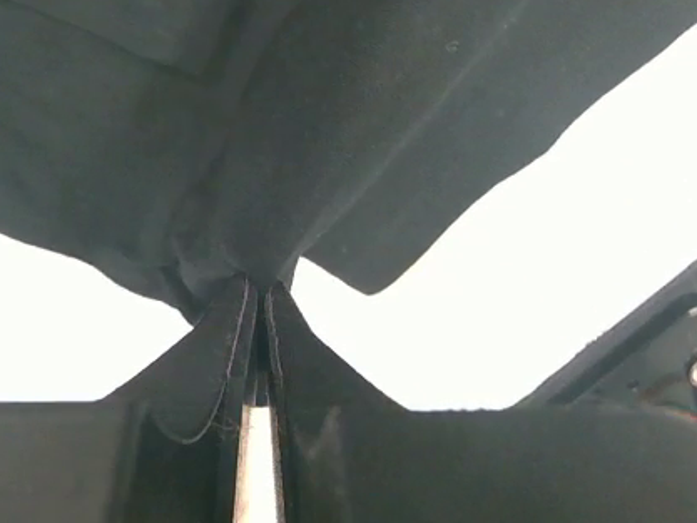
[request] Find the depth of the spot at pixel 104,132. Use inches. No need to be exact.
[reply] 8in.
[request] Depth-wise, the spot at pixel 276,229 or the spot at pixel 508,264: which comes first?
[reply] The spot at pixel 276,229.
[request] the depth at the spot at pixel 164,17 in inches? No need to be exact.
[reply] 8in.
